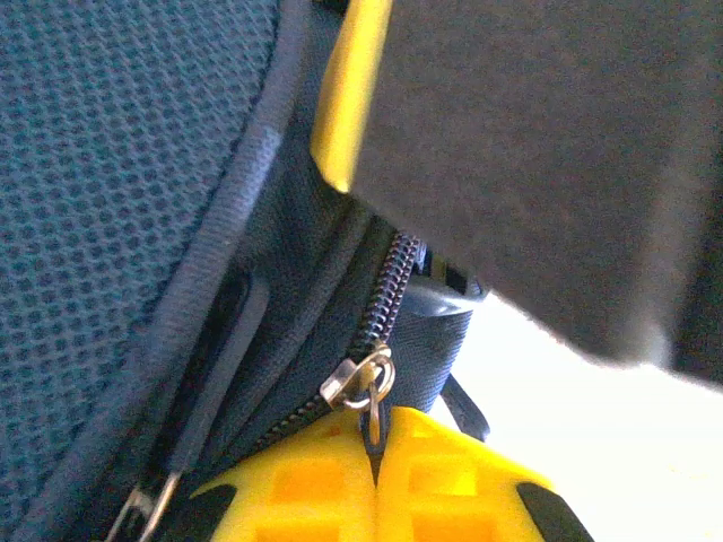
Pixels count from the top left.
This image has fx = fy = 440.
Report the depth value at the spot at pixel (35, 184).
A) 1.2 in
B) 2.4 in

B

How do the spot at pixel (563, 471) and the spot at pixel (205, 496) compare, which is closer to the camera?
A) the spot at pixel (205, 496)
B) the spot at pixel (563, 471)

A

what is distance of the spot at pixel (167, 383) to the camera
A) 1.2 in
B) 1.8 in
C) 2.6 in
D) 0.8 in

C

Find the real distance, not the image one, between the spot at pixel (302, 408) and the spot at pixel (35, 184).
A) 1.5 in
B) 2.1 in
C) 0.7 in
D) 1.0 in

B

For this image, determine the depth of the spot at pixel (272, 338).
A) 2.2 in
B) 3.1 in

B

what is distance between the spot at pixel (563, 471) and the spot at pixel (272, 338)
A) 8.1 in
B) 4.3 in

A

